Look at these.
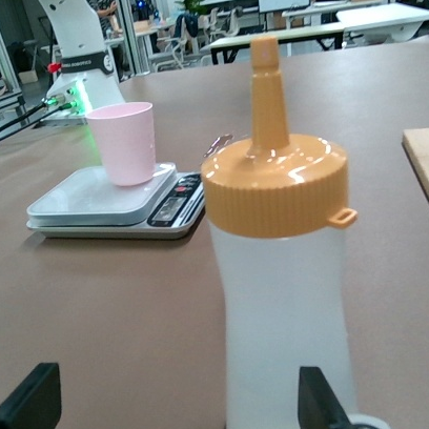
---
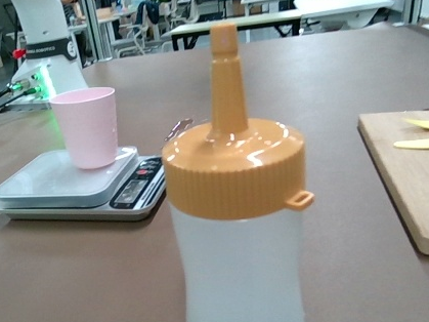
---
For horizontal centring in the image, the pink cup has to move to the right.
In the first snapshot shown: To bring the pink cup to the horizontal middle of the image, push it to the right.
